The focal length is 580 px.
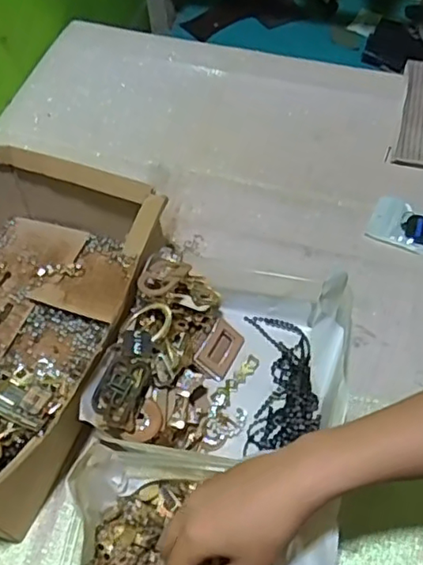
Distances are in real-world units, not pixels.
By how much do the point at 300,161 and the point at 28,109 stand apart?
36.0 cm

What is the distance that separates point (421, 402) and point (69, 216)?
17.44 inches

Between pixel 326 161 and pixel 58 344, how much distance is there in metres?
0.383

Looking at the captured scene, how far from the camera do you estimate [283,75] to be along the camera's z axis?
2.610 ft

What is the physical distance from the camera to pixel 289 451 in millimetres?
374

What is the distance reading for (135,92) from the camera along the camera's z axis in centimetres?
78.2

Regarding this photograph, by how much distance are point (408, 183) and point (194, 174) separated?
0.259m

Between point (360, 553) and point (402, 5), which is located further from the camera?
point (402, 5)

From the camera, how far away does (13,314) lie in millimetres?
611

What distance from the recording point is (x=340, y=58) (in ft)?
3.496

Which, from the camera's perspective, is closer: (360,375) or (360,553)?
(360,553)

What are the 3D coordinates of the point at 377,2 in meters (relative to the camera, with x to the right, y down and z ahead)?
(0.328, -0.551, 1.145)

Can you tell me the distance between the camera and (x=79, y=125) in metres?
0.760

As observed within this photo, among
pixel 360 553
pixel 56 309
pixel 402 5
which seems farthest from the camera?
pixel 402 5

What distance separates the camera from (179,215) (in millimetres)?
684

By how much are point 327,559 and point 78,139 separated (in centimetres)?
56.8

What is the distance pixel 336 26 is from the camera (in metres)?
1.067

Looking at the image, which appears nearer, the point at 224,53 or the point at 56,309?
the point at 56,309

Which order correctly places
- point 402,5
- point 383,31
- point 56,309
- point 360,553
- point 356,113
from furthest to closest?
point 402,5 > point 383,31 > point 356,113 > point 56,309 > point 360,553

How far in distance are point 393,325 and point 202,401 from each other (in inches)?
8.40

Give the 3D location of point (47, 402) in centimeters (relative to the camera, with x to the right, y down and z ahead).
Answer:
(-14.4, 10.5, 52.0)

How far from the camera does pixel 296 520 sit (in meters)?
0.356

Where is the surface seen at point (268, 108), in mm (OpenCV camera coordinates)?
(76, -231, 775)
